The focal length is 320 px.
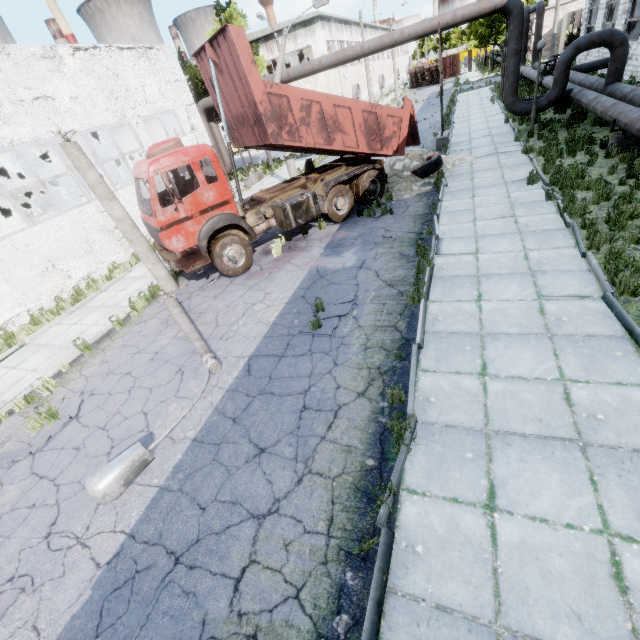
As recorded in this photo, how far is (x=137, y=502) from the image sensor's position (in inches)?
185

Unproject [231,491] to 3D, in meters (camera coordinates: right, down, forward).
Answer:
(-1.24, 2.39, 4.47)

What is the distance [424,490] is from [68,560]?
477 cm

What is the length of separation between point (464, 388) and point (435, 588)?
2.58 m

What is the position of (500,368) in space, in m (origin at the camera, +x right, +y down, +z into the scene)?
(2.81, 0.76, 4.99)

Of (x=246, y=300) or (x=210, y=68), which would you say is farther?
(x=210, y=68)

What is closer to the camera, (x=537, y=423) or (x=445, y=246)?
(x=537, y=423)

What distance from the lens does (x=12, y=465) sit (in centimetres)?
597

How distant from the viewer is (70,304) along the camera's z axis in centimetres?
1163

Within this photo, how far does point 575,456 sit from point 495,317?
8.97ft

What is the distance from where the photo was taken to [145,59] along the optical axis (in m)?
15.9

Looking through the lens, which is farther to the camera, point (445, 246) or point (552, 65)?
point (552, 65)

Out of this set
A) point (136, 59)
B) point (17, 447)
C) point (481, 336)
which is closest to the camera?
point (481, 336)

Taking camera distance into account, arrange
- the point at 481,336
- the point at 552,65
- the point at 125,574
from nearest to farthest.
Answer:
1. the point at 125,574
2. the point at 481,336
3. the point at 552,65

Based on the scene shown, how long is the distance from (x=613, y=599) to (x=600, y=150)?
13.9 metres

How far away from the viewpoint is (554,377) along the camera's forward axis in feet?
15.2

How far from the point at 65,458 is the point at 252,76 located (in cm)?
959

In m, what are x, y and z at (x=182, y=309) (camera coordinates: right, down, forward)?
(-3.79, -0.29, 8.83)

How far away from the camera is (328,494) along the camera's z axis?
4.11m

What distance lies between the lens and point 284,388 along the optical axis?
5.81 meters

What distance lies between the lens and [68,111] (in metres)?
12.8

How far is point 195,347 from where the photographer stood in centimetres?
718

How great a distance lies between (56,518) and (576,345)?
838cm
